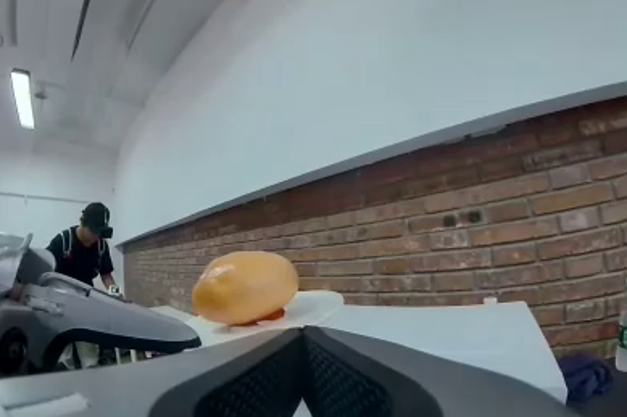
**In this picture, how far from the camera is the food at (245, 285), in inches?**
7.2in.

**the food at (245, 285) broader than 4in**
No.

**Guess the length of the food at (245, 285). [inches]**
3.6in.

